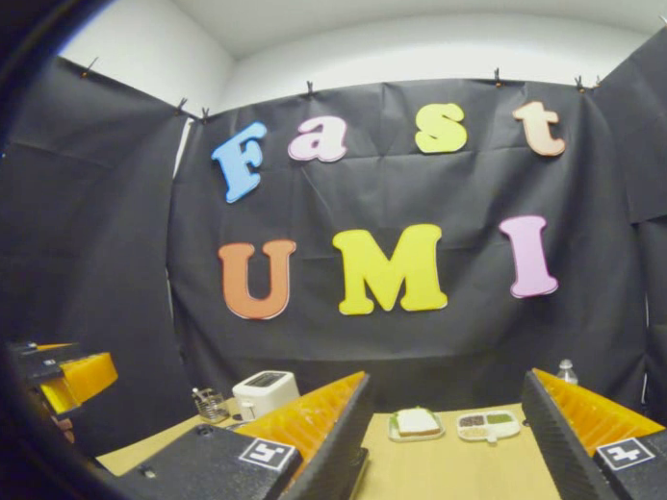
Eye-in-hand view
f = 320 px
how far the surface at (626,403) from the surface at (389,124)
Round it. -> It's about 158cm.
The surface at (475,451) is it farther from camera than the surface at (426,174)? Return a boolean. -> False
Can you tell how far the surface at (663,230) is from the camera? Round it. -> 56cm or so.
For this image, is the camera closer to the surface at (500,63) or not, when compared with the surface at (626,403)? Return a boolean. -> False
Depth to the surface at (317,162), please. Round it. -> 115cm or so.
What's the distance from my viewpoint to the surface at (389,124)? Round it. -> Its depth is about 115cm.
